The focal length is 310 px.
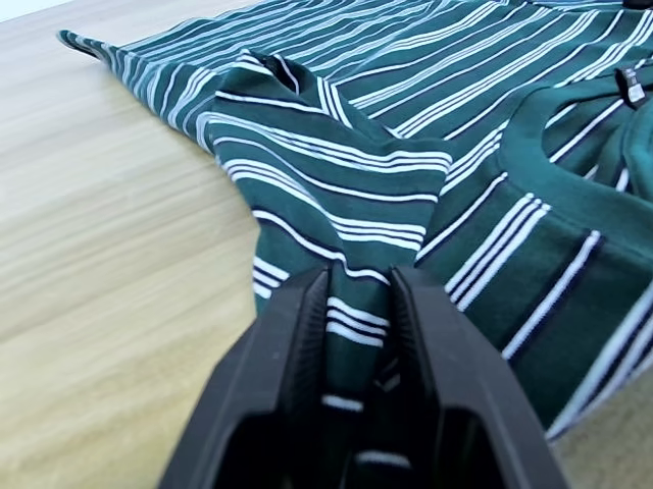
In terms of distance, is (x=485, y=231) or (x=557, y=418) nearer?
(x=557, y=418)

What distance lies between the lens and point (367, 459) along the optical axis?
6.5cm

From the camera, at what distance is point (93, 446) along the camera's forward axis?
0.304 ft

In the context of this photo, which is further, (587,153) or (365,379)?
(587,153)

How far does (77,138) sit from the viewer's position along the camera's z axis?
0.616ft

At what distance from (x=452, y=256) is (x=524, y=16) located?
23.8 cm

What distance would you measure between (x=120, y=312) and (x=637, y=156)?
19.3 cm

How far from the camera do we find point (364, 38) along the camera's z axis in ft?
0.707

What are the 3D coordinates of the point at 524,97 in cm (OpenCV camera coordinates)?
(8.7, -7.5, 14.1)

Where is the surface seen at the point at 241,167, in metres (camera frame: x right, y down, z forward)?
(-0.035, -0.035, 0.116)

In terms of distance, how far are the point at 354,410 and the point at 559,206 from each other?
81mm

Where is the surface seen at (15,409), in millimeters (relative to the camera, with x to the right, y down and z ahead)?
(-105, 49, 99)

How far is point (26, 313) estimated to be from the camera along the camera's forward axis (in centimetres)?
11.9

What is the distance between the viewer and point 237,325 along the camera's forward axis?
0.111m

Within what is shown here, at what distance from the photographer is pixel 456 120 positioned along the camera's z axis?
5.49 inches

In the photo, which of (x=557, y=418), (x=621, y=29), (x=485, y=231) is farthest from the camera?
(x=621, y=29)

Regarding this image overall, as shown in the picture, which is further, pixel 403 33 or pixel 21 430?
pixel 403 33

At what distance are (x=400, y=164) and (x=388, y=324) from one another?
0.070 m

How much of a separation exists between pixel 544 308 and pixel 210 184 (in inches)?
5.88

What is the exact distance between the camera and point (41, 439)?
9.4 centimetres

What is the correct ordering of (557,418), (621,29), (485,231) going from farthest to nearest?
(621,29)
(485,231)
(557,418)

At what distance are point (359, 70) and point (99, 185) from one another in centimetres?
15.6

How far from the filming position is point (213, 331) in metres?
0.110
